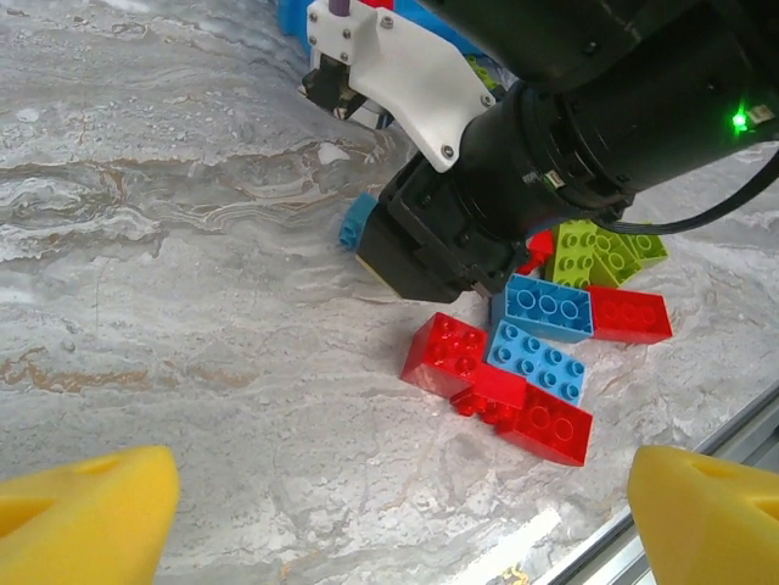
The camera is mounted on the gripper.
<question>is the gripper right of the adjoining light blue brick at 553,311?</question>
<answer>no</answer>
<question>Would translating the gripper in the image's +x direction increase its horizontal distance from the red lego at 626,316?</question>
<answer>no</answer>
